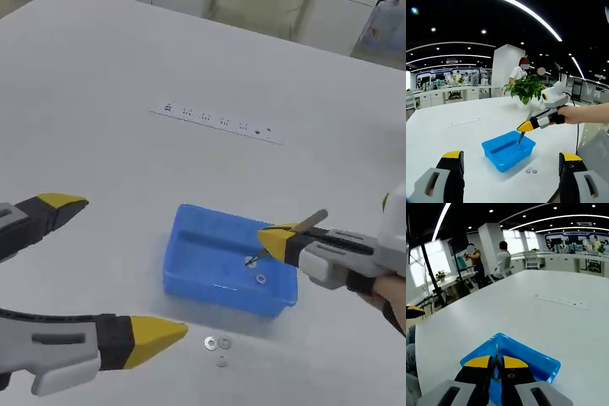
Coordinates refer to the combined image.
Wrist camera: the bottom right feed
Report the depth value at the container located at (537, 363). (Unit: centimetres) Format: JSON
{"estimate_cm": 18.7}

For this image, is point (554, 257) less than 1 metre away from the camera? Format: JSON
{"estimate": false}

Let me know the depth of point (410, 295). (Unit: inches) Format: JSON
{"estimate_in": 108.2}

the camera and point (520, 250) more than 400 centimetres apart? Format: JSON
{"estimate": true}

